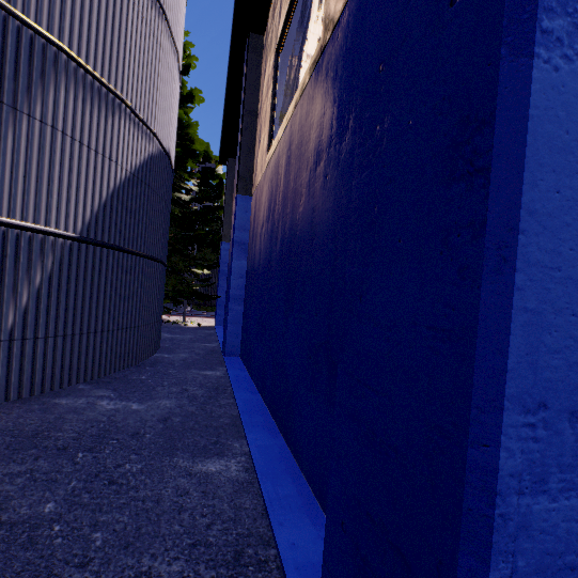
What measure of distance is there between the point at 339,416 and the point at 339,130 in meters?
2.91

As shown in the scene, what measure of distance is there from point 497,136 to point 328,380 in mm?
2634

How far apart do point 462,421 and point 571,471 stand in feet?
1.02

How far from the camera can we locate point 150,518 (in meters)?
2.83

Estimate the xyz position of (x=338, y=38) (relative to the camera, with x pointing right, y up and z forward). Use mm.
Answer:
(527, 2700, 3832)

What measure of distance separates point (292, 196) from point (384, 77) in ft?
12.6

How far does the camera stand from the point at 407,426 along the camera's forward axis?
1.14m

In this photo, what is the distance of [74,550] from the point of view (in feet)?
7.90

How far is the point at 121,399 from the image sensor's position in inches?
230

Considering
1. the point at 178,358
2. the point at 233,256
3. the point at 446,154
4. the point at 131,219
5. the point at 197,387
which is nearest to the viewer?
the point at 446,154

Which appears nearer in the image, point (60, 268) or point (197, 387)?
point (60, 268)

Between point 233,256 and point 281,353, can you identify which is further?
point 233,256

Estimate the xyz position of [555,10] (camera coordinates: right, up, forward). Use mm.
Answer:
(664, 695, 897)

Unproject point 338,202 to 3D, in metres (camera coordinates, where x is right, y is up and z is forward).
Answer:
(0.48, 0.84, 3.39)

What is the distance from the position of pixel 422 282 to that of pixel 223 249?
19.9 m

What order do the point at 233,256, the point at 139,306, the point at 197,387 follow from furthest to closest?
the point at 233,256
the point at 139,306
the point at 197,387

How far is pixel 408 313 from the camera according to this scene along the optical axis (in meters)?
1.20

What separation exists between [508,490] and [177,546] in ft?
8.70

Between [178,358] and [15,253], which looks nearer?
[15,253]

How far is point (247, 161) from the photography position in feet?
35.3

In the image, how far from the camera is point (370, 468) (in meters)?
1.35

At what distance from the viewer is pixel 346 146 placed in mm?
3297

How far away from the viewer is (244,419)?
524cm
